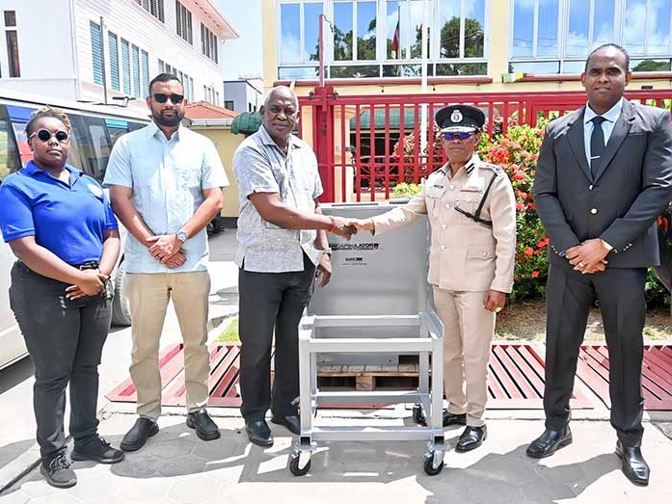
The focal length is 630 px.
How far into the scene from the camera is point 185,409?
4.06 metres

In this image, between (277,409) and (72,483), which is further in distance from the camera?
(277,409)

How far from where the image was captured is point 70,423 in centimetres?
344

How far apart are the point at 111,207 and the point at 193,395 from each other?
1217mm

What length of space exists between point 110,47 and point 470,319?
17.7 meters

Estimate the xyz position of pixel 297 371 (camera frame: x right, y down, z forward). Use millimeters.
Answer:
(-237, 736, 3858)

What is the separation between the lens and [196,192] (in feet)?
11.9

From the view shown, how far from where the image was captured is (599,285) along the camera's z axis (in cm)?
321

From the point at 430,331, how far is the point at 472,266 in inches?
16.7

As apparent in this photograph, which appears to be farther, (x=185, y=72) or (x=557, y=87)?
(x=185, y=72)

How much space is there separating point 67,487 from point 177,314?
106 centimetres

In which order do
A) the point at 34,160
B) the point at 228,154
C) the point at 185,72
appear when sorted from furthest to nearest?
1. the point at 185,72
2. the point at 228,154
3. the point at 34,160

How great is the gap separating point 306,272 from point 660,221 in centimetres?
279

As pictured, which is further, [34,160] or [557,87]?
[557,87]

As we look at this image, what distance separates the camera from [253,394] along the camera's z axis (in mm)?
3673

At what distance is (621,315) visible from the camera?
10.4ft

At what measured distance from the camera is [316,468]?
3.33 metres

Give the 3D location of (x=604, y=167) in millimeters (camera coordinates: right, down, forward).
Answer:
(1317, -417, 3077)

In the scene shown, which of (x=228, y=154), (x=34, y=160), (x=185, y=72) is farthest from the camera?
(x=185, y=72)

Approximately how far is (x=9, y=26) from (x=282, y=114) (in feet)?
54.1

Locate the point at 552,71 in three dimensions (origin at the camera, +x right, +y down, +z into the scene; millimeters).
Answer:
(5769, -4794, 16659)

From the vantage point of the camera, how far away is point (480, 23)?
1655 centimetres

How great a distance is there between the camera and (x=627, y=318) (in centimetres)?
315
